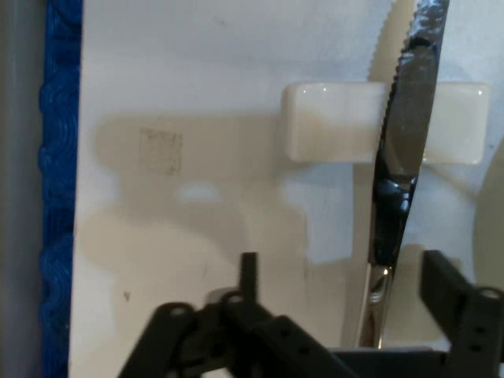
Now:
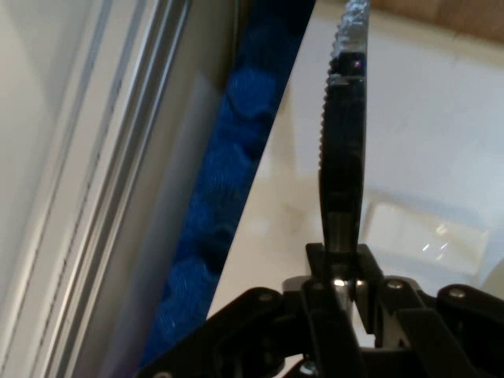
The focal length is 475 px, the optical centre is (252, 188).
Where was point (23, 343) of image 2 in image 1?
out of view
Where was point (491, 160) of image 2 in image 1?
out of view
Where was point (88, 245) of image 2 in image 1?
out of view
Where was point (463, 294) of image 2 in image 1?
on the gripper
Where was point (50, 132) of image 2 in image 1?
out of view
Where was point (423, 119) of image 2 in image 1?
out of view
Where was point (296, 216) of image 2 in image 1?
[179, 159]
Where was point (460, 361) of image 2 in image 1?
on the gripper
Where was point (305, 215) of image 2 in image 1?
[194, 152]
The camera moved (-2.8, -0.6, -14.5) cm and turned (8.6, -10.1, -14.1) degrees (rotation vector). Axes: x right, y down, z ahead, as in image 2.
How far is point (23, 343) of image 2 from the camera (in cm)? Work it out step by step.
Match in image 1: out of view, so can't triangulate
Depth ~ 43.4 cm
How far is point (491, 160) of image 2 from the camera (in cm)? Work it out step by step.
Match in image 1: out of view, so can't triangulate
Depth ~ 31.8 cm
